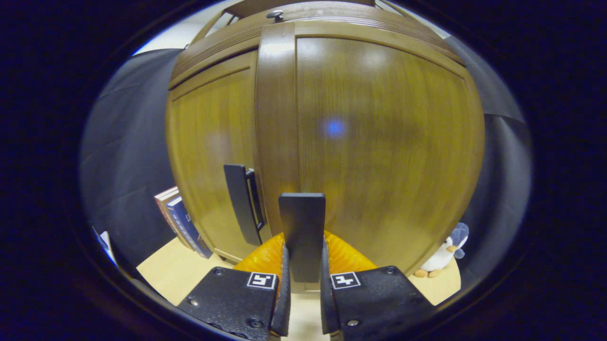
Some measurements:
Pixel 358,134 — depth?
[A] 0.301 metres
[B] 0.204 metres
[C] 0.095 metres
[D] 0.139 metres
D
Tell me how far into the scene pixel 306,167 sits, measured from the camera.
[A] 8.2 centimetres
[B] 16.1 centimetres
B
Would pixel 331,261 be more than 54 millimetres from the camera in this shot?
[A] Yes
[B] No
A
